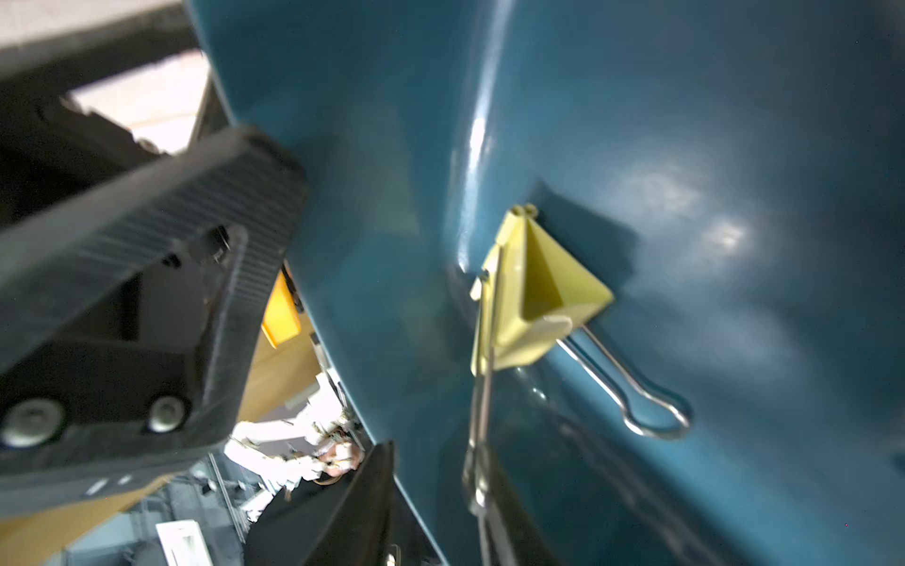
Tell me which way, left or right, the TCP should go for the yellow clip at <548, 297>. right
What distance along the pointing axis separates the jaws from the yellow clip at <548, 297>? 0.006 m
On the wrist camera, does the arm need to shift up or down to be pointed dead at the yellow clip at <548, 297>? up
